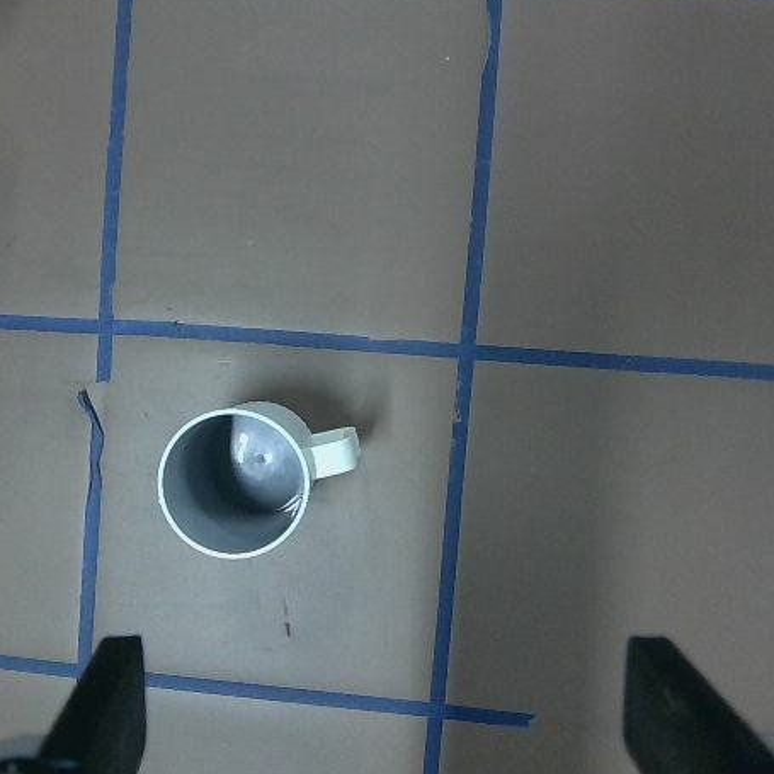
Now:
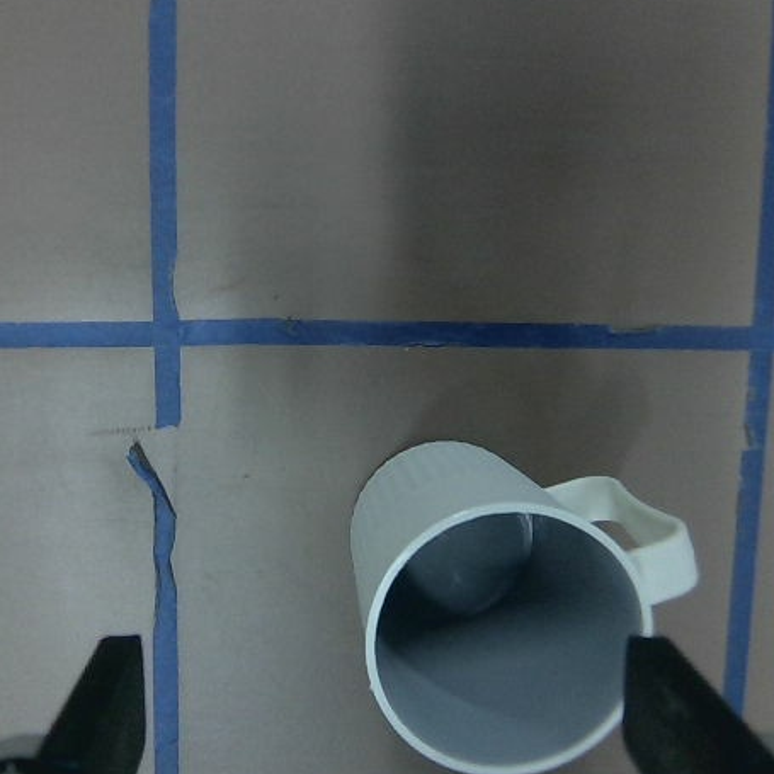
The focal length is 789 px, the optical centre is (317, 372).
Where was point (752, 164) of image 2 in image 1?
[460, 243]
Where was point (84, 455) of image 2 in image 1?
[54, 395]
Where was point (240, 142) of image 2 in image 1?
[154, 219]
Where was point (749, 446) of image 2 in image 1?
[457, 419]
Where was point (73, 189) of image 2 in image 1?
[60, 242]
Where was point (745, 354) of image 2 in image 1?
[456, 360]
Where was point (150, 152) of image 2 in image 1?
[103, 222]
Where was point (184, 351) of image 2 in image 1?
[115, 337]
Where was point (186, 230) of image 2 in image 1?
[120, 267]
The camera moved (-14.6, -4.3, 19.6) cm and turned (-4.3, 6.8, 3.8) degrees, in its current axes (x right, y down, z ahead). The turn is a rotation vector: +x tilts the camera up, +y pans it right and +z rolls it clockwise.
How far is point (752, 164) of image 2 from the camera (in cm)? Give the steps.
Same point in image 1: (460, 243)
Lens distortion: small
Corrected for the turn = (460, 243) rotated by (4.3, -6.8, -3.8) degrees = (356, 177)
Disparity in x = 356 - 752 = -396 px
Pixels from centre = 356 - 317 = 39 px
Depth = (focal length * move right - pixels from centre * move ahead) / disparity = (789 * (-14.6) - 39 * 19.6) / (-396) = (-11519.4 - 764.4) / (-396) = -12283.8 / (-396) = 31.0 cm
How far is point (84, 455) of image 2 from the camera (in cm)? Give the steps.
Same point in image 1: (54, 395)
Lens distortion: small
Corrected for the turn = (54, 395) rotated by (4.3, -6.8, -3.8) degrees = (-55, 357)
Disparity in x = -55 - 84 = -139 px
Pixels from centre = -55 - 317 = -372 px
Depth = (focal length * move right - pixels from centre * move ahead) / disparity = (789 * (-14.6) - (-372) * 19.6) / (-139) = (-11519.4 - (-7291.2)) / (-139) = -4228.2 / (-139) = 30.4 cm
